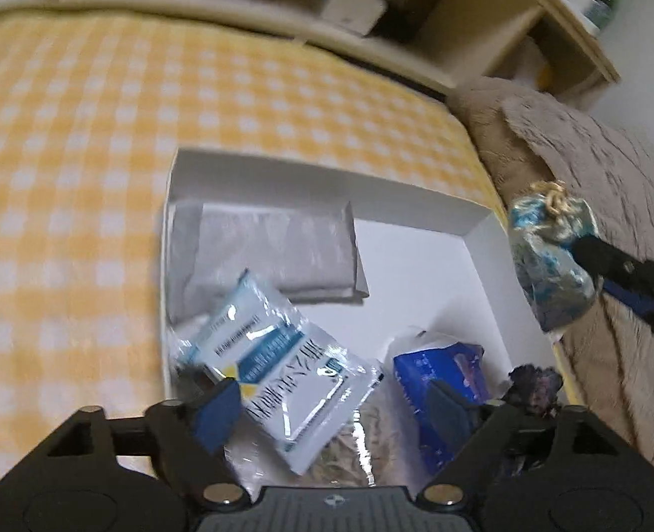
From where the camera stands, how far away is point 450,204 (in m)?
0.35

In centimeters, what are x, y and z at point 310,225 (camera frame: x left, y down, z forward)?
(1.2, -3.0, 27.9)

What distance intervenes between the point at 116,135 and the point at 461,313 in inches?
13.77

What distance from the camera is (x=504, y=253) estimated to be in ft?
1.18

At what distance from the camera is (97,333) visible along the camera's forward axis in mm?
193

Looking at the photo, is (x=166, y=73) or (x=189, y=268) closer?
(x=189, y=268)

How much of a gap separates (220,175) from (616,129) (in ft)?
1.91

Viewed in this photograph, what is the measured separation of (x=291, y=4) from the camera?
52.1cm

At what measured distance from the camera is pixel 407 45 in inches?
26.39

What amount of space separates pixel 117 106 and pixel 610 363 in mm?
624

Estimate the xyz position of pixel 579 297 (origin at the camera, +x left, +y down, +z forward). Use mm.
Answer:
(-142, 15, 175)

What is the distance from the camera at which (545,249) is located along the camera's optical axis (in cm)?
18.2

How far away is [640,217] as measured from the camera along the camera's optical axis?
364 mm

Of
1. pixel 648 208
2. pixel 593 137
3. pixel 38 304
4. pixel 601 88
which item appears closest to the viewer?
pixel 38 304

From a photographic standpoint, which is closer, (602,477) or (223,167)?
(602,477)

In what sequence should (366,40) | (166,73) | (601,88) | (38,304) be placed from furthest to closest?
(601,88) > (366,40) > (166,73) > (38,304)

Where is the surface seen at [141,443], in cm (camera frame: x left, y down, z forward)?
(4.9, 4.5, 8.1)

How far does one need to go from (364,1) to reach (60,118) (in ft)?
1.61

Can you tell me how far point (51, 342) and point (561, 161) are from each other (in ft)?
1.92

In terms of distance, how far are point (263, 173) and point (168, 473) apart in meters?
0.23

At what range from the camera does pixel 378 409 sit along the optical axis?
21.0 centimetres

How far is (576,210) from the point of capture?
178 mm

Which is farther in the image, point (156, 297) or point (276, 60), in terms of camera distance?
point (276, 60)
